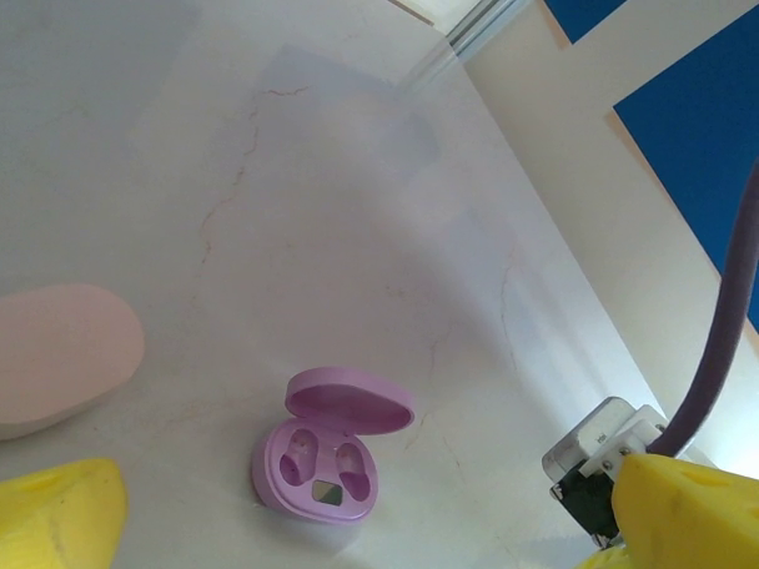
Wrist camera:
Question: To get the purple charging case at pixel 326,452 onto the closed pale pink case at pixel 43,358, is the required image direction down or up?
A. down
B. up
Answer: B. up

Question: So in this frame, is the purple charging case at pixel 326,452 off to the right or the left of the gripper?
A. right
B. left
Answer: B. left

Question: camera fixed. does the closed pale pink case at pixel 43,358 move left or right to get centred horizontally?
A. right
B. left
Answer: A. right

